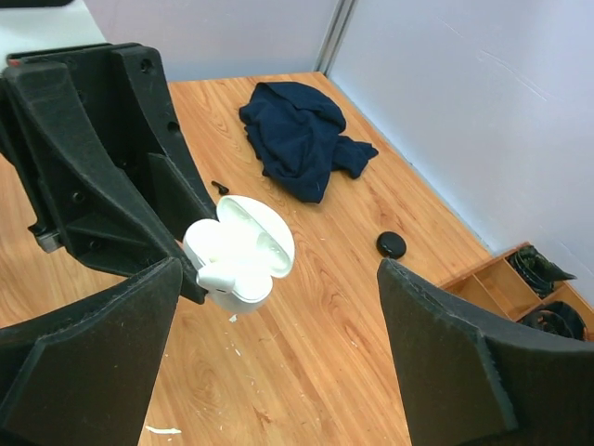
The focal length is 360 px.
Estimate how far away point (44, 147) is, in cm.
15.7
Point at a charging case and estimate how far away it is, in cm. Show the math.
Pixel: (251, 237)
Edges: (207, 219), (272, 284)
Span in the image = sqrt((272 - 207)^2 + (284 - 219)^2) = 92 px
Real span: about 4.4 cm
Depth = focal length * real span / span in the image = 360 * 4.4 / 92 = 17.2 cm
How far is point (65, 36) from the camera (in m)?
0.166
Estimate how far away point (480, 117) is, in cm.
63.9
